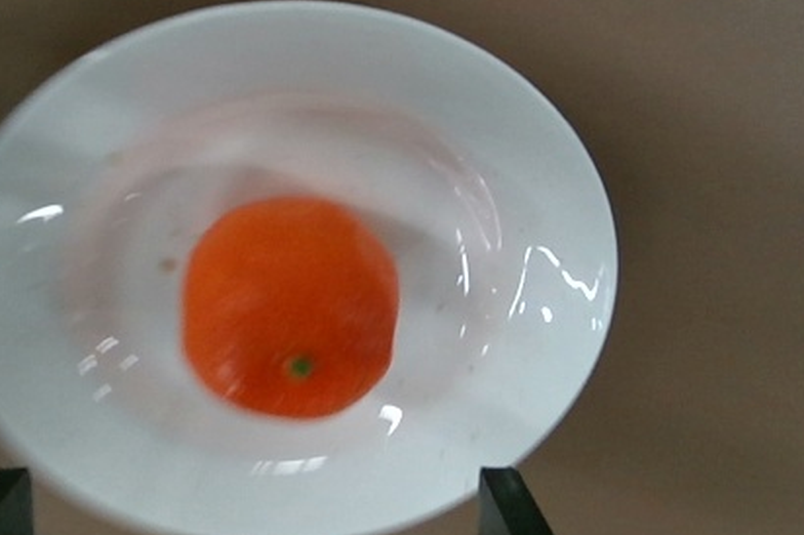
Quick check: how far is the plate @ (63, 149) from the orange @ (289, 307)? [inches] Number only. 3.4
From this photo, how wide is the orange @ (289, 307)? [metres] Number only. 0.069
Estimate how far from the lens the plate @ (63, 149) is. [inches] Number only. 9.2
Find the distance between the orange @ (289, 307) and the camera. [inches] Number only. 9.0
